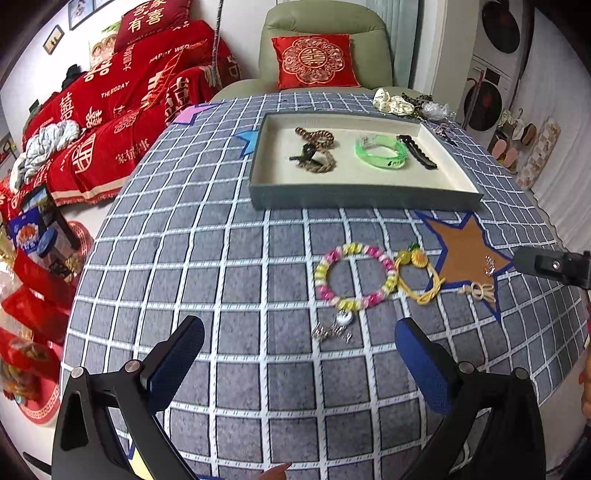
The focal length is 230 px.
Operator: depth of the red cushion at pixel (314, 61)
Robot: 32.2 in.
Operator: The black clip at pixel (417, 152) vs point (345, 418): how much deeper into the scene is the first?
Robot: 6.9 in.
Operator: What is the distance between the camera and point (409, 234)?
Robot: 8.6 in.
Operator: The grey tray at pixel (369, 202) closer than 20 in to the lens? (yes/no)
Robot: Yes.
Operator: Work out how far point (313, 319) is from the camera's viewpoint.
Robot: 6.8 in.
Operator: Please determine how far apart the black clip at pixel (417, 152) and the grey tray at pixel (369, 202) are.
Robot: 6.8 in.
Operator: Between point (180, 106) and point (326, 434), which is at greater depth?
Robot: Point (180, 106).
